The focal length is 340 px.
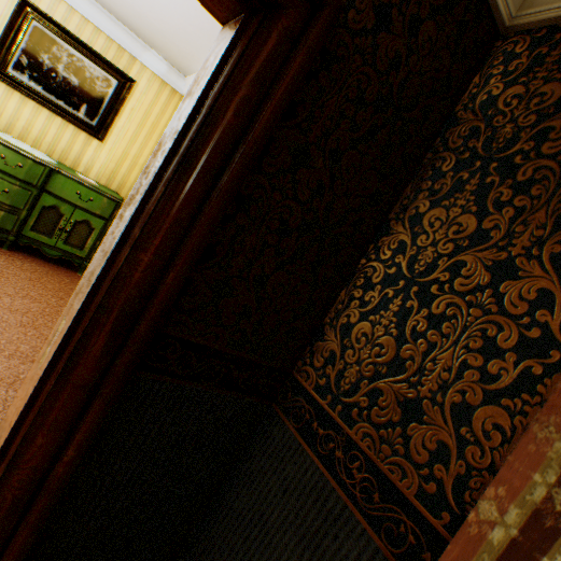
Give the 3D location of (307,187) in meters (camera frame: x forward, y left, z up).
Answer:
(1.26, -0.10, 0.34)

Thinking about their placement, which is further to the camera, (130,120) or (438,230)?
(130,120)

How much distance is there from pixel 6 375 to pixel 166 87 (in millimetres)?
4494

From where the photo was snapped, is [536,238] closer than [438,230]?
Yes

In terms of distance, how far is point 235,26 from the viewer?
1015 mm

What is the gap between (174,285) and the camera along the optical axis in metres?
1.06

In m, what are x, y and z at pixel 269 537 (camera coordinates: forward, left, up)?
(1.34, 0.04, -0.99)

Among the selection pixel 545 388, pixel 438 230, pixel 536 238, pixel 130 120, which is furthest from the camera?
pixel 130 120

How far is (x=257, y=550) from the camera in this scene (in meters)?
1.36

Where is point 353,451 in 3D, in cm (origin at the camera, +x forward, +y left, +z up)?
(123, -26, -61)

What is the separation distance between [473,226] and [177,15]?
3745 mm

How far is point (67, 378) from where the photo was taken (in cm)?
106

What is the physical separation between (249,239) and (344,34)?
0.73 metres

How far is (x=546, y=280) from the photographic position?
3.29 ft

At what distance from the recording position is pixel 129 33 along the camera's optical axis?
4.63 metres

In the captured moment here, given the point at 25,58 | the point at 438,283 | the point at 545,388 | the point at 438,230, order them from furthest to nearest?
the point at 25,58
the point at 438,230
the point at 438,283
the point at 545,388

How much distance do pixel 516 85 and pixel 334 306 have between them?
1.11m

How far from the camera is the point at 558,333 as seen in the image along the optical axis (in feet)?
3.07

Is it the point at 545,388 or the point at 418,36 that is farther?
the point at 418,36

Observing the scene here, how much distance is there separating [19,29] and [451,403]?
589 cm

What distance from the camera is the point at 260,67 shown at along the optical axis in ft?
3.24

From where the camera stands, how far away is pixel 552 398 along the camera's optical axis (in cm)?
81

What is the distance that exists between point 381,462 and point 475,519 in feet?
1.13
